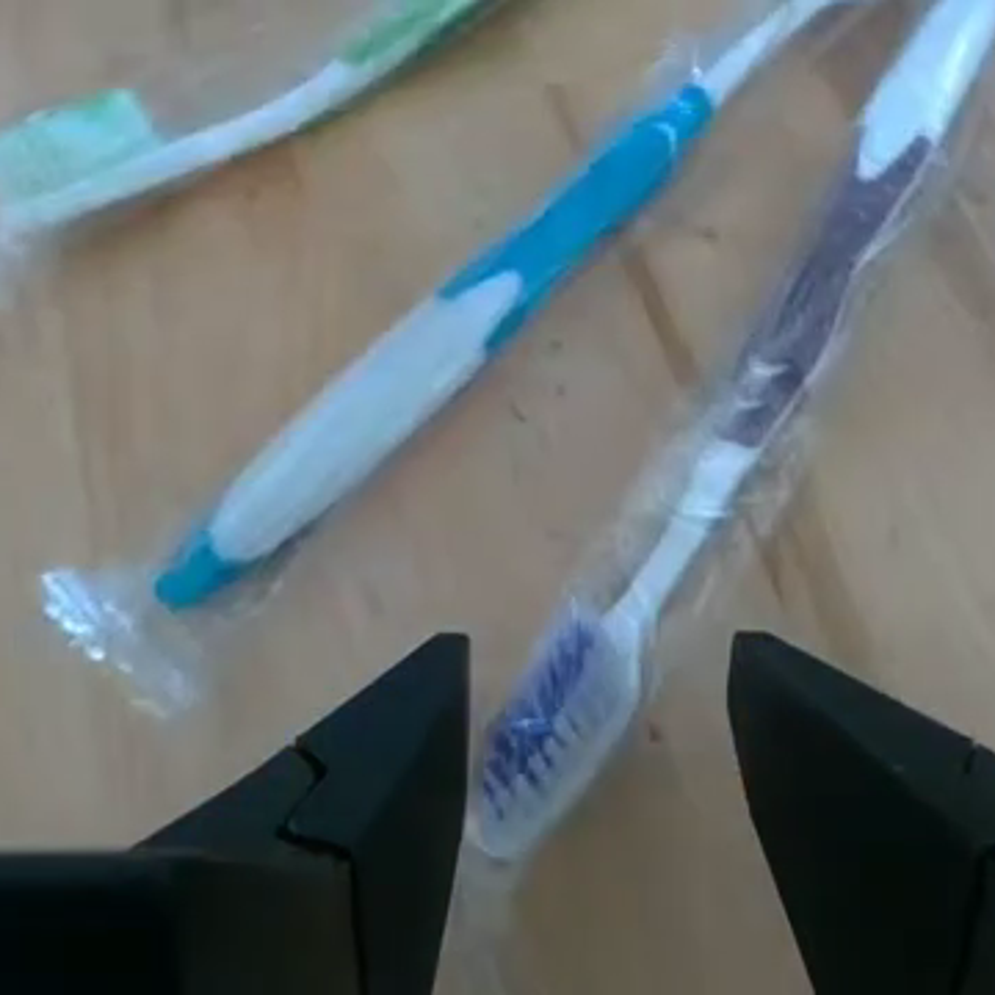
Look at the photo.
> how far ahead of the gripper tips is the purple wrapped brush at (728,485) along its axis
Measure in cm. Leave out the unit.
2.6
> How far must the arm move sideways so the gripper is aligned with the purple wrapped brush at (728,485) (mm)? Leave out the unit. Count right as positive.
21
